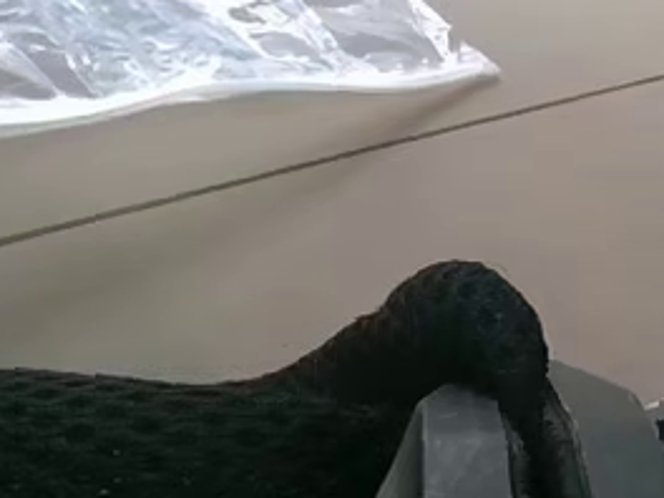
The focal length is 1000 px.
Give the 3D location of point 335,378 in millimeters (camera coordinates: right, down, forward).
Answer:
(1, 13, 98)

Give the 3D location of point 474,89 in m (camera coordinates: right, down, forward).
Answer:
(0.042, -0.046, 0.291)

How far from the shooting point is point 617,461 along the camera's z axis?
0.068 m

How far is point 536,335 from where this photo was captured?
8.3 cm

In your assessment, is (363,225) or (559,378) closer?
(559,378)

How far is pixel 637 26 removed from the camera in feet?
1.228

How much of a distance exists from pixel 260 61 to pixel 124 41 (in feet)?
0.115

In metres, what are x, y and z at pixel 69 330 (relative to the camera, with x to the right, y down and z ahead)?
(-0.048, 0.015, 0.187)

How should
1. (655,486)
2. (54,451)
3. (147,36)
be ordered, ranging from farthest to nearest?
(147,36), (54,451), (655,486)

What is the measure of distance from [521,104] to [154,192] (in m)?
0.130

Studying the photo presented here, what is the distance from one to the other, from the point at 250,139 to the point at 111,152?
0.035 meters

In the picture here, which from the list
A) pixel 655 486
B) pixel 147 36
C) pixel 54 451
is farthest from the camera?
pixel 147 36

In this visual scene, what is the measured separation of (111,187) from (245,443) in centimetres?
12.6

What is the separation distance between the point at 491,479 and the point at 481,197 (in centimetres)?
19.9

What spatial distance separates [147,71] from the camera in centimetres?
22.4

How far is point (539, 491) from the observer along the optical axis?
0.227 feet

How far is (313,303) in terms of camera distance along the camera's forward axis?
21.3 centimetres

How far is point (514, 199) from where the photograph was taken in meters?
0.267

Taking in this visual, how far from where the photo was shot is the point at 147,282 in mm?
200

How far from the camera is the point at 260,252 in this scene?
0.711 ft

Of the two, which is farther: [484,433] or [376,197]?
[376,197]

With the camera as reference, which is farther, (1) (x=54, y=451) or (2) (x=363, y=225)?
(2) (x=363, y=225)

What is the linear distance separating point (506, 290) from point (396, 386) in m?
0.013
